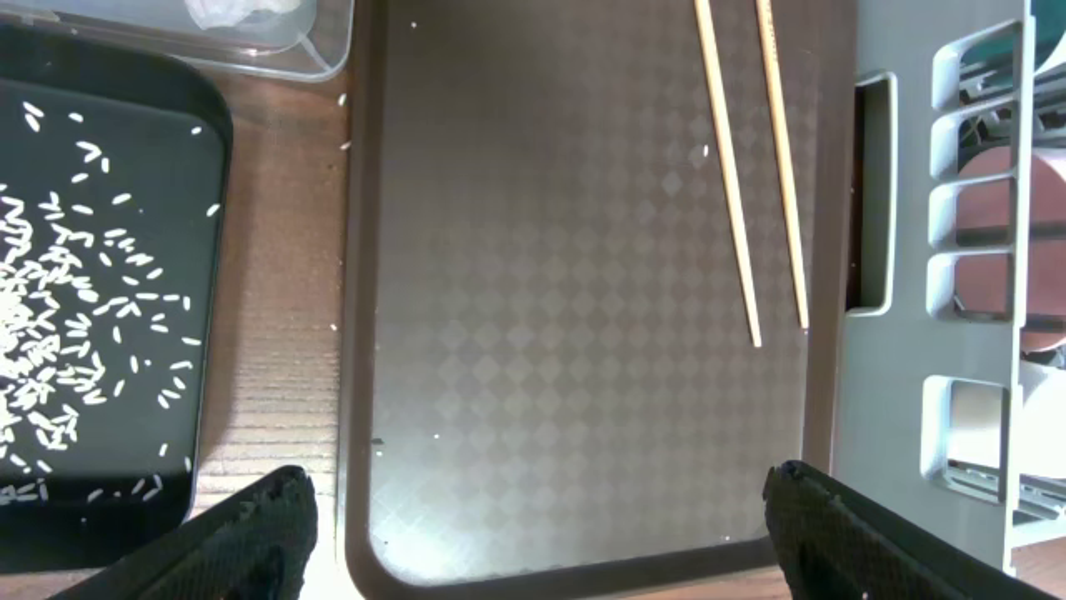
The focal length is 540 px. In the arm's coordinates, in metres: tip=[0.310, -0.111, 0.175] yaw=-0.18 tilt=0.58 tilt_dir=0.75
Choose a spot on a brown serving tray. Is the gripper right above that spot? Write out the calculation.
Brown serving tray: at (572, 415)
Going straight down, the gripper lands at: (399, 367)
Offset right in the picture: about 0.093 m
Offset up in the picture: about -0.029 m
Picture right, in the arm's axes = (cos(yaw), sin(yaw)) = (cos(-0.18), sin(-0.18)) = (0.984, -0.179)
Picture up, in the arm's axes = (-sin(yaw), cos(yaw)) = (0.179, 0.984)
Move = offset right * picture right + offset up * picture up = 0.093 * (0.984, -0.179) + (-0.029) * (0.179, 0.984) = (0.086, -0.045) m
New position = tip + move = (0.310, -0.111) + (0.086, -0.045) = (0.396, -0.156) m
Length of the move = sqrt(0.086^2 + (-0.045)^2) = 0.097 m
Lined up (within 0.02 m)? 0.097 >= 0.02, so no
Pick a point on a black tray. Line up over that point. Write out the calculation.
Black tray: at (124, 100)
Going straight down, the gripper lands at: (399, 367)
Offset right in the picture: about -0.113 m
Offset up in the picture: about 0.114 m
Picture right, in the arm's axes = (cos(yaw), sin(yaw)) = (cos(-0.18), sin(-0.18)) = (0.984, -0.179)
Picture up, in the arm's axes = (-sin(yaw), cos(yaw)) = (0.179, 0.984)
Move = offset right * picture right + offset up * picture up = -0.113 * (0.984, -0.179) + 0.114 * (0.179, 0.984) = (-0.091, 0.132) m
New position = tip + move = (0.310, -0.111) + (-0.091, 0.132) = (0.219, 0.021) m
Length of the move = sqrt((-0.091)^2 + 0.132^2) = 0.160 m
Lined up before the move (within 0.02 m)? 0.160 >= 0.02, so no
